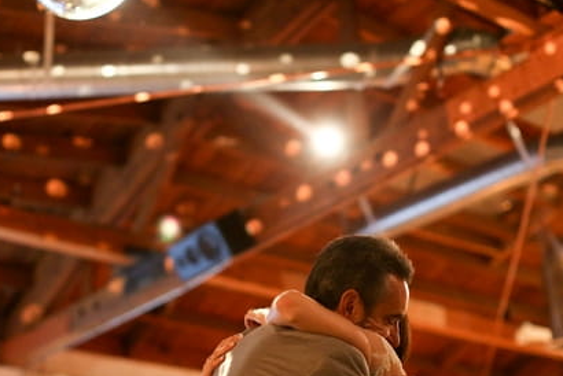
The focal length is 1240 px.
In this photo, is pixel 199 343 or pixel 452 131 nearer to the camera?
pixel 452 131

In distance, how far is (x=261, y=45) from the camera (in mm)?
4467

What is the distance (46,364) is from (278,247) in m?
1.40

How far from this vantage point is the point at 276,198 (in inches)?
203

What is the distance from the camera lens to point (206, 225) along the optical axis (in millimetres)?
5317

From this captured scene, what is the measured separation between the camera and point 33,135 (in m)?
5.95

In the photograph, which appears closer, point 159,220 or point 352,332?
point 352,332

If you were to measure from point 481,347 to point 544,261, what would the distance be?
9.03 feet

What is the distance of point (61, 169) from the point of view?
6266mm

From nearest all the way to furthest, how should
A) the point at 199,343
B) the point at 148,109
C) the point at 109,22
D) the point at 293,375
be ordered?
the point at 293,375 → the point at 109,22 → the point at 148,109 → the point at 199,343

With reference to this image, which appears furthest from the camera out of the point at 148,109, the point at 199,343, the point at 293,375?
the point at 199,343

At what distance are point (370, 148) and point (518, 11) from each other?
956mm

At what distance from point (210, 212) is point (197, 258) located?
1.30 meters

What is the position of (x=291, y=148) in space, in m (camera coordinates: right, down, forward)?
(0.05, -0.20, 6.23)

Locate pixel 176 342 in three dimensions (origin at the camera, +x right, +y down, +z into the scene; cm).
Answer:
(-63, 92, 740)

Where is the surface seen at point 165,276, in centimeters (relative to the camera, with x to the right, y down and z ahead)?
(-52, 39, 551)

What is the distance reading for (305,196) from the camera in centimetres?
502

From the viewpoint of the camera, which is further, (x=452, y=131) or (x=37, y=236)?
(x=37, y=236)

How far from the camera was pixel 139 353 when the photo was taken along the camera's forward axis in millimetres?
7238

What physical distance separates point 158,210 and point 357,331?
501 cm

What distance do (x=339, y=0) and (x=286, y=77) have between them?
0.95m

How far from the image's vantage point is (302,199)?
5.03 metres

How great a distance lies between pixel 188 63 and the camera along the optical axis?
4.33 metres
